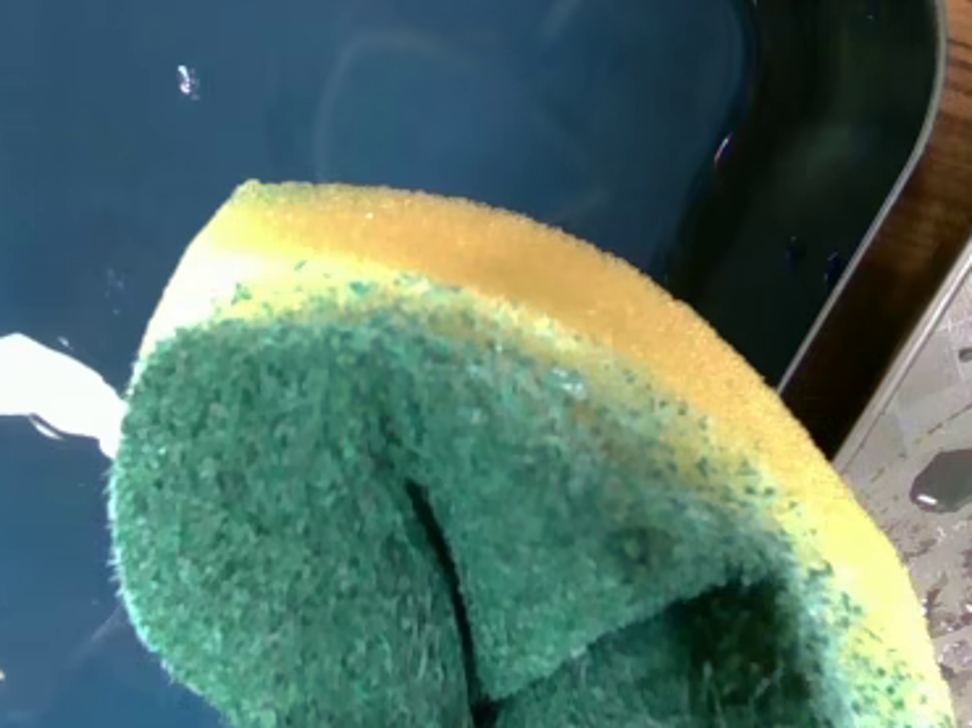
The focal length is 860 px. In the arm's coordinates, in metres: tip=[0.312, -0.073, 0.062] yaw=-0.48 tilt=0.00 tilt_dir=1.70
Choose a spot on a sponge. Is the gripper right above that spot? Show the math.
Sponge: at (508, 563)
Where the gripper would land: (426, 404)
Offset right in the image ≈ 0.007 m
Offset up in the image ≈ 0.033 m, ignoring height (the point only appears below the landing spot because of the viewpoint)
Image right, in the arm's axes = (cos(yaw), sin(yaw)) = (cos(-0.48), sin(-0.48)) = (0.887, -0.462)
Image up, in the arm's axes = (-sin(yaw), cos(yaw)) = (0.462, 0.887)
Move = offset right × image right + offset up × image up = 0.007 × (0.887, -0.462) + 0.033 × (0.462, 0.887) = (0.021, 0.026) m
New position = tip + move = (0.312, -0.073) + (0.021, 0.026) = (0.333, -0.047) m
Distance to move = √(0.021² + 0.026²) = 0.033 m
Lined up (within 0.02 m)? 0.033 ≥ 0.02, so no
